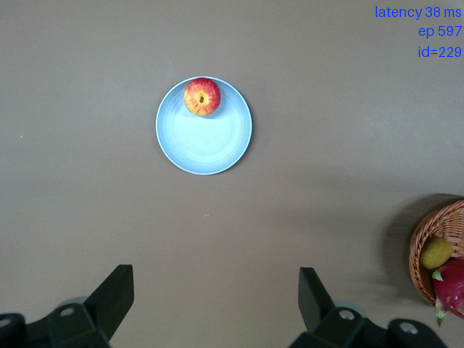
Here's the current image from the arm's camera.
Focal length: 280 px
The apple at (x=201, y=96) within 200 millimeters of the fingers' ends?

no

